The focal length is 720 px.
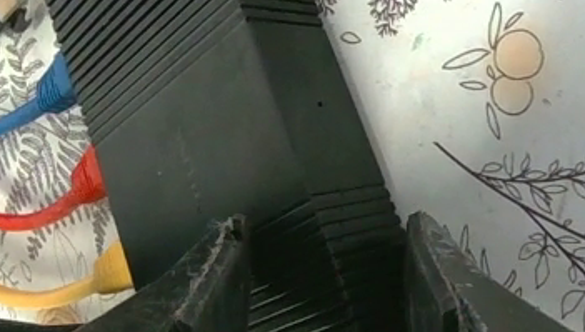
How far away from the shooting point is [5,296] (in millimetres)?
273

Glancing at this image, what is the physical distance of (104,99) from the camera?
0.186 meters

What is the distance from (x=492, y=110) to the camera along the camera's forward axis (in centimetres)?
14.0

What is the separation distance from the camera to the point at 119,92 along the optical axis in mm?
181

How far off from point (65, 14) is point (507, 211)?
126mm

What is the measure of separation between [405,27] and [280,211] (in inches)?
1.86

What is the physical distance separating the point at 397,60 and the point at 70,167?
0.136m

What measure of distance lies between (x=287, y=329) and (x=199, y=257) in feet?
0.124

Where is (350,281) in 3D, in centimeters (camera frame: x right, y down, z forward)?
(1.1, 2.2, 14.1)

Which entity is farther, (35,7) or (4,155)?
(4,155)

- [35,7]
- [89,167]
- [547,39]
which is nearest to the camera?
[547,39]

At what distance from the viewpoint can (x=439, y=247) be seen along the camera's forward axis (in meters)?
0.123

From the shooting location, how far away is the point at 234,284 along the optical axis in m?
0.123

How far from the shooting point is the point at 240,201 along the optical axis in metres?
0.155

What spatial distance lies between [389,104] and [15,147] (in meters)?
0.168

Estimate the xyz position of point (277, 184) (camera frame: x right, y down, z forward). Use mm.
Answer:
(-3, 4, 147)

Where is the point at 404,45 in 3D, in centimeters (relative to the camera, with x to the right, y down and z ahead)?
(2.4, -2.6, 15.3)

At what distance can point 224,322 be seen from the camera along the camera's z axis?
0.112 m

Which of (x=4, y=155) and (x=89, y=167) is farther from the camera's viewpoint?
(x=4, y=155)

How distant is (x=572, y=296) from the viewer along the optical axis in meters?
0.132

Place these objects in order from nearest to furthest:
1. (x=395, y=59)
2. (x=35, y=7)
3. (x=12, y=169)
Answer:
(x=395, y=59) < (x=35, y=7) < (x=12, y=169)

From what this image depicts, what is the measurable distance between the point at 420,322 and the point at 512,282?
34 millimetres
